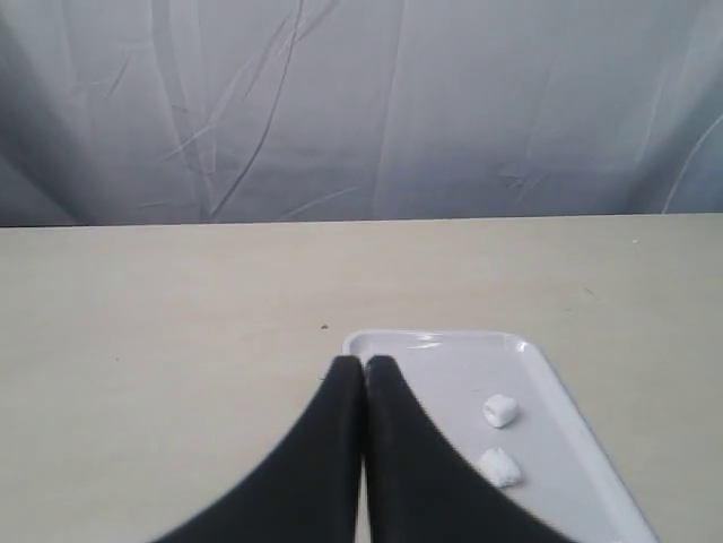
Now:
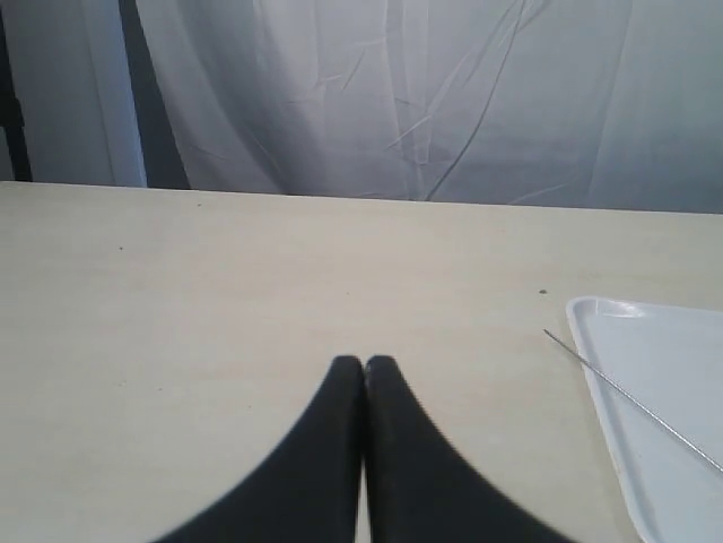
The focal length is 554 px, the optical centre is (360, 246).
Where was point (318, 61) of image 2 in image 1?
[73, 63]
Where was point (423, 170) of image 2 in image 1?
[211, 179]
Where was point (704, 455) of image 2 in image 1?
hidden
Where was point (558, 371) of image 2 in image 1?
hidden
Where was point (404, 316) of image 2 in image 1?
[181, 379]
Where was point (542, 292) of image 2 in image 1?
[324, 327]
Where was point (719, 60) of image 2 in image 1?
[477, 75]
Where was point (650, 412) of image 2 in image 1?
hidden
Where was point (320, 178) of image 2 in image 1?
[93, 190]
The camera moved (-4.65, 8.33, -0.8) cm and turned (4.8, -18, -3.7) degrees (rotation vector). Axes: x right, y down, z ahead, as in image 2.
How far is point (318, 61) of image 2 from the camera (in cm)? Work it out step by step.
Same point in image 1: (73, 63)
Lens distortion: small
Corrected for the turn = (73, 63) rotated by (-4.8, 18, 3.7) degrees = (281, 118)
Shift in y = 118 - 61 = 57 px
Pixels from centre = 118 - 246 = -128 px
Depth = (focal length * move down - pixels from centre * move ahead) / shift = (554 * 8.33 - (-128) * (-0.8)) / 57 = (4614.82 - 102.4) / 57 = 4512.42 / 57 = 79.2 cm
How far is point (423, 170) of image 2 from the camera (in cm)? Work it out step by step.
Same point in image 1: (211, 179)
Lens distortion: small
Corrected for the turn = (211, 179) rotated by (-4.8, 18, 3.7) degrees = (392, 224)
Shift in y = 224 - 170 = 54 px
Pixels from centre = 224 - 246 = -22 px
Depth = (focal length * move down - pixels from centre * move ahead) / shift = (554 * 8.33 - (-22) * (-0.8)) / 54 = (4614.82 - 17.6) / 54 = 4597.22 / 54 = 85.1 cm
